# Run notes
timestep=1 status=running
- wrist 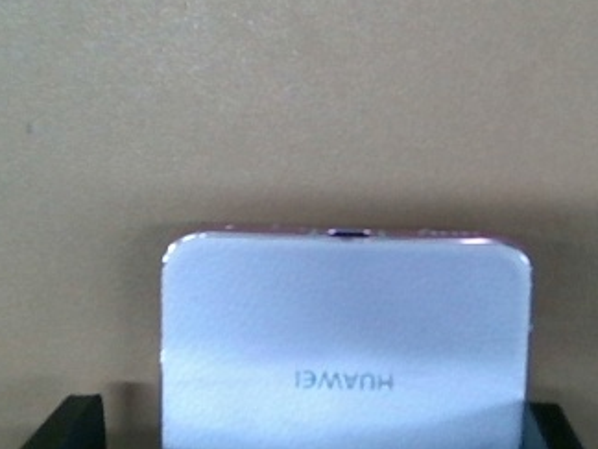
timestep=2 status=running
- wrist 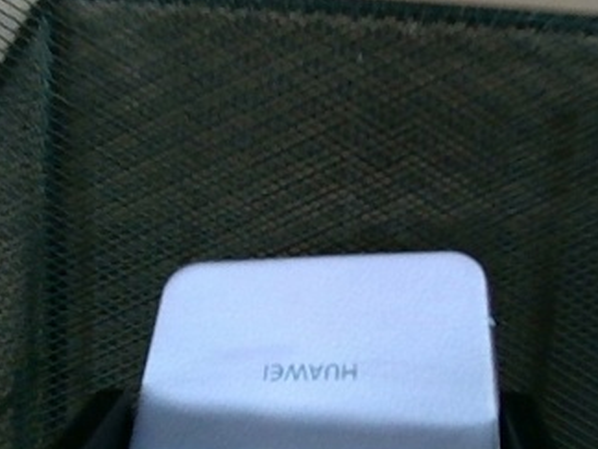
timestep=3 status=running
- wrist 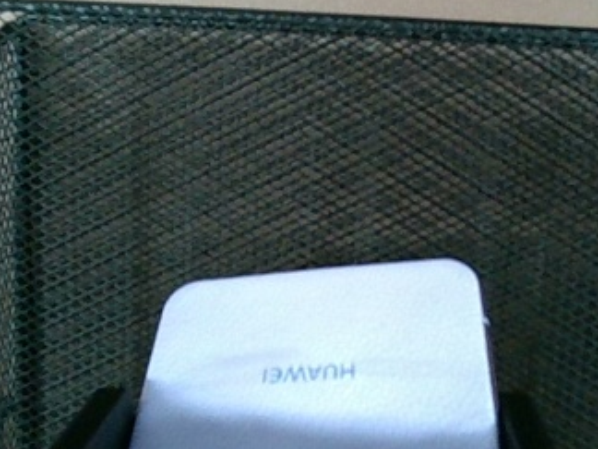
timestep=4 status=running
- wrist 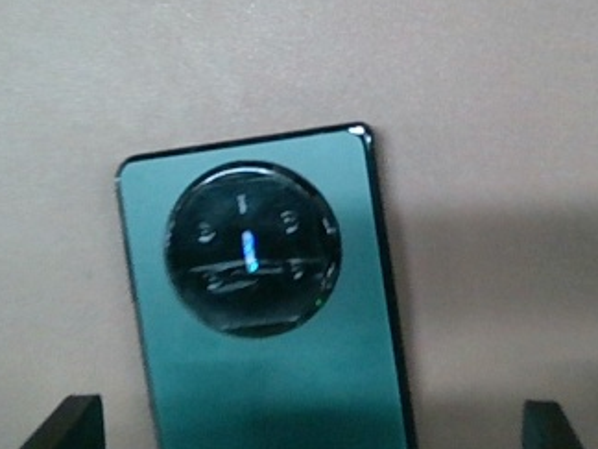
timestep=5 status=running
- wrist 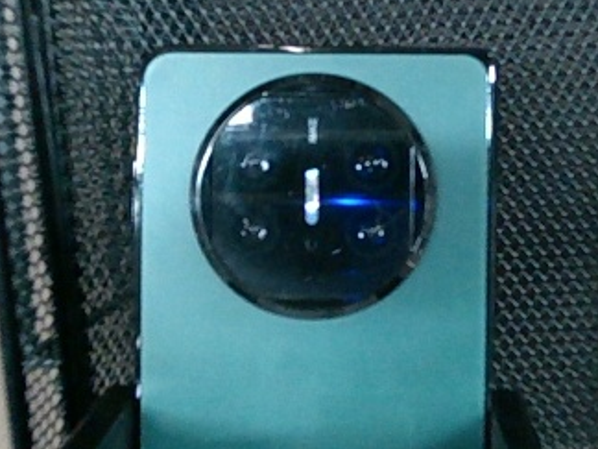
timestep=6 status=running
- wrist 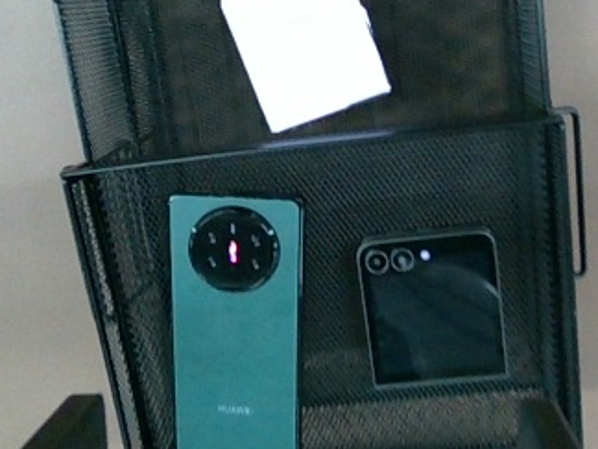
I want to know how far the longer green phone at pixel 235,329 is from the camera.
39.5 centimeters
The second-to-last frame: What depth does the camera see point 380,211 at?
13.6 centimeters
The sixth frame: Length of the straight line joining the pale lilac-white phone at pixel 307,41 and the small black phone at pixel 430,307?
16.0 centimeters
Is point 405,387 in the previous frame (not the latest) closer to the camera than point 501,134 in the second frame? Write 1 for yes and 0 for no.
1
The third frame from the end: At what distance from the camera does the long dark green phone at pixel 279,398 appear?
19.4 centimeters
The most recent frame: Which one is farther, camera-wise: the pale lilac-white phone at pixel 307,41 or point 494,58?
point 494,58
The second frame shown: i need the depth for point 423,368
14.9 centimeters
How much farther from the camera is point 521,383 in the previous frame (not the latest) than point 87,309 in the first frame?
13.1 centimeters
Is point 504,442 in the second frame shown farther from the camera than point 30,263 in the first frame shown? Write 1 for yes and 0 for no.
0
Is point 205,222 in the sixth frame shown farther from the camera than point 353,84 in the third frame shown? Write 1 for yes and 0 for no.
1
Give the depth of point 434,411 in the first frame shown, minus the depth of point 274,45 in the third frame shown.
-9.0 centimeters
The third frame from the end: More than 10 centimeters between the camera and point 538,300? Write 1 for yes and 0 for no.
1
